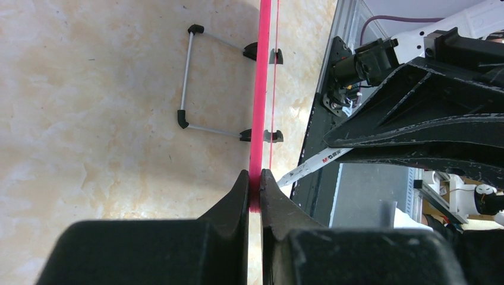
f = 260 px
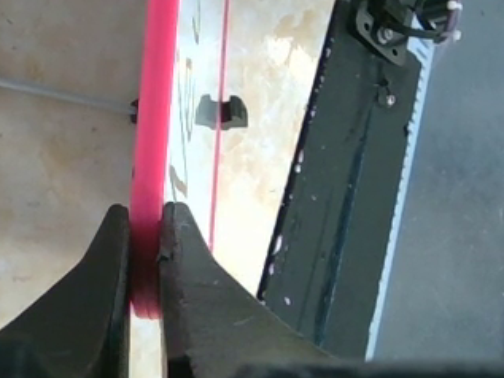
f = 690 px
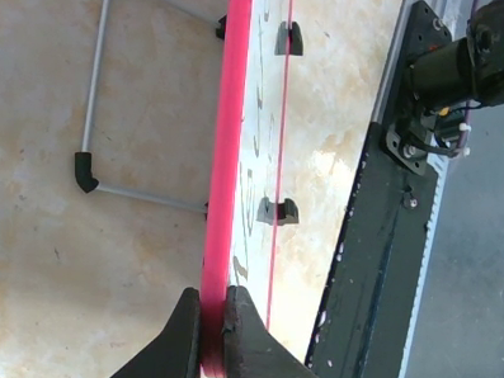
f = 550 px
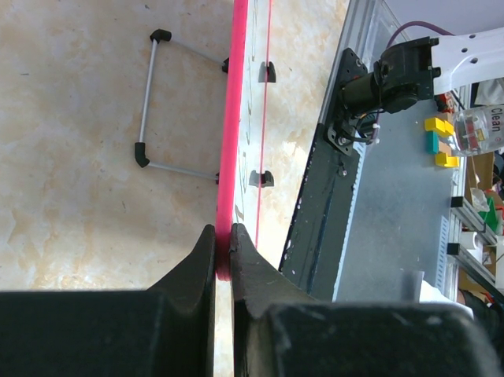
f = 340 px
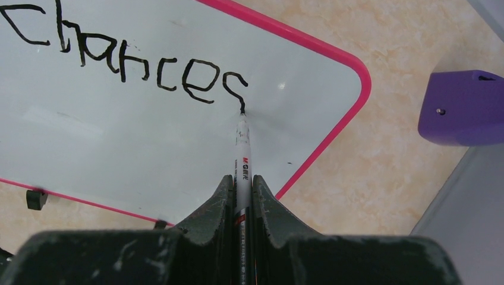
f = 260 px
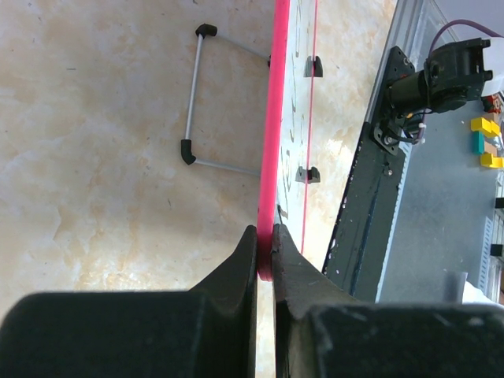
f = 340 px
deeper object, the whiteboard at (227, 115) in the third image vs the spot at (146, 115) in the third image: the spot at (146, 115) in the third image
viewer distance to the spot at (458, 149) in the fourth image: 920 mm
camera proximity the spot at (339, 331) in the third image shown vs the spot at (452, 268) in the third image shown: the spot at (339, 331) in the third image shown
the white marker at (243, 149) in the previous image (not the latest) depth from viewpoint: 149 mm
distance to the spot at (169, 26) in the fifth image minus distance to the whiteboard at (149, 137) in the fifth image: -67 mm
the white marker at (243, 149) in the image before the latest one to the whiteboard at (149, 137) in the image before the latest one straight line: 101 mm
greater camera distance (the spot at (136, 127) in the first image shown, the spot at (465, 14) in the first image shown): the spot at (465, 14) in the first image shown
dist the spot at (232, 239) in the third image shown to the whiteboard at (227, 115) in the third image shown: 32 mm
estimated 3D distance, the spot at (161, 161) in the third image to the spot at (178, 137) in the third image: 24 mm
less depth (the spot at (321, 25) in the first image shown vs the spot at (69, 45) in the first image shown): the spot at (69, 45) in the first image shown
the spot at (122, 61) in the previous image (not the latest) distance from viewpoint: 163 mm
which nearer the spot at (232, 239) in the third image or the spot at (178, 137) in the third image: the spot at (232, 239) in the third image
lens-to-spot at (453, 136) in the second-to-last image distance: 381 mm
